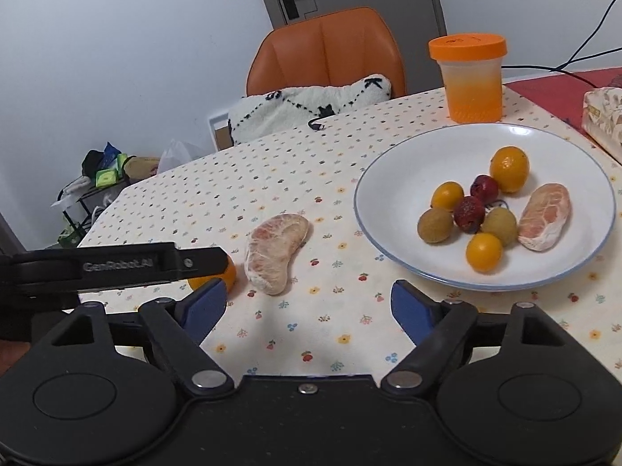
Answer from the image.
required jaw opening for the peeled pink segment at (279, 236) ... 4 centimeters
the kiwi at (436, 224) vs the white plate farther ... the white plate
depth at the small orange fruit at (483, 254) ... 19 centimeters
